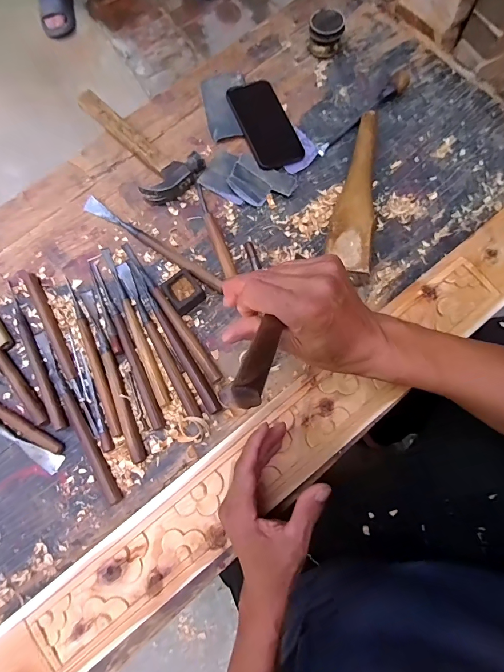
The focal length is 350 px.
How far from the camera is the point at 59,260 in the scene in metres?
0.532

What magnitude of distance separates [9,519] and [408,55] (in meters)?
0.929

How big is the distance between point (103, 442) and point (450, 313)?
485mm

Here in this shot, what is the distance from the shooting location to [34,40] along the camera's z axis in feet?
4.256

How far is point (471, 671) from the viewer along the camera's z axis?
25.0cm

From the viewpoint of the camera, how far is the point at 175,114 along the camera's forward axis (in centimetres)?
59.2

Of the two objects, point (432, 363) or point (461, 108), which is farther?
point (461, 108)

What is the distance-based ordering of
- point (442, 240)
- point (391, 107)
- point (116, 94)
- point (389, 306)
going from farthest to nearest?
point (116, 94)
point (391, 107)
point (442, 240)
point (389, 306)

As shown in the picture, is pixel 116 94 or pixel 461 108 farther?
pixel 116 94

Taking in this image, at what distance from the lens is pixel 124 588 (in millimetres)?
407

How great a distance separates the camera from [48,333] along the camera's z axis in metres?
0.495

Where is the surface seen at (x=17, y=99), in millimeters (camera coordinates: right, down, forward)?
(-837, -845, 1262)

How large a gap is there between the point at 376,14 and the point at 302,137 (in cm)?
29.0

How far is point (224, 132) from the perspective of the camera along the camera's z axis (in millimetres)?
568

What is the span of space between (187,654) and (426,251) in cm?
99.2

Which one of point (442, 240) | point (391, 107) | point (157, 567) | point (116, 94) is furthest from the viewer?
point (116, 94)

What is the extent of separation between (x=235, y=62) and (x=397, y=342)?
1.892 feet

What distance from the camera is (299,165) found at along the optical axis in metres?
0.553

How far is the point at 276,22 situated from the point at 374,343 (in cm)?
65.6

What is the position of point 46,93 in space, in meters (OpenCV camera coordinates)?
(-0.734, -0.864, 1.260)

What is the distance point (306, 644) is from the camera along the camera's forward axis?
0.424 metres

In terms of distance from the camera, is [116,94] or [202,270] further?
[116,94]

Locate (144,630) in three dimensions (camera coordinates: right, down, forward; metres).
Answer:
(-0.127, 0.349, 0.420)
